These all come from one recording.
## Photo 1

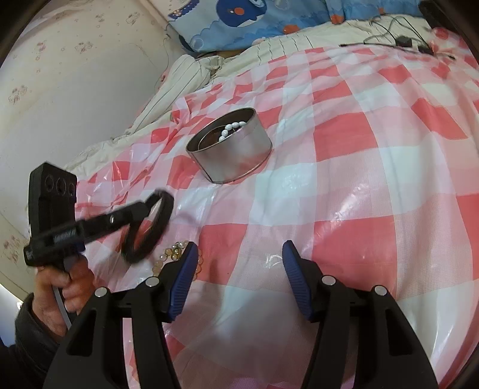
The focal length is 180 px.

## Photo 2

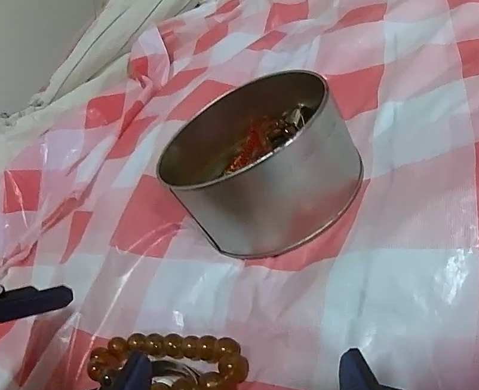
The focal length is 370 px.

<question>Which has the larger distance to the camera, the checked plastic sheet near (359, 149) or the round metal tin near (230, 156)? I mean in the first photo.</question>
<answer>Farther: the round metal tin</answer>
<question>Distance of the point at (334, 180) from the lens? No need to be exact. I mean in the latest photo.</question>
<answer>Estimated at 16 cm.</answer>
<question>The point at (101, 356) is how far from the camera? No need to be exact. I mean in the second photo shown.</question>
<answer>It's about 16 cm away.</answer>
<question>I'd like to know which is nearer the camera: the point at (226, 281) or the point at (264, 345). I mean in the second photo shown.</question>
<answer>The point at (264, 345), I think.</answer>
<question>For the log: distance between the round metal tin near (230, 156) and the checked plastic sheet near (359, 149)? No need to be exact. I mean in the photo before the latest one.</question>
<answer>Around 13 cm.</answer>
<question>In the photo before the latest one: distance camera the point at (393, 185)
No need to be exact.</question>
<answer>9 cm, roughly.</answer>
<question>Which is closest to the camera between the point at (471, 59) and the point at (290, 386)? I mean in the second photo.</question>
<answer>The point at (290, 386) is closer to the camera.</answer>
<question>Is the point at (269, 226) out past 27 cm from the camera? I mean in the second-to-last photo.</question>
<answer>No</answer>
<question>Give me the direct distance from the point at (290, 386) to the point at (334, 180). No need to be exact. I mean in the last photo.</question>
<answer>approx 9 cm</answer>
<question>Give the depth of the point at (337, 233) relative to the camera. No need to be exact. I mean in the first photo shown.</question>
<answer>The point at (337, 233) sits about 10 cm away.</answer>
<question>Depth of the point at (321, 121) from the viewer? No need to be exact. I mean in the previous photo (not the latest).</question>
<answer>17 cm, roughly.</answer>
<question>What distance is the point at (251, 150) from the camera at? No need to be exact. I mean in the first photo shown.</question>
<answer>Its depth is about 19 cm.</answer>
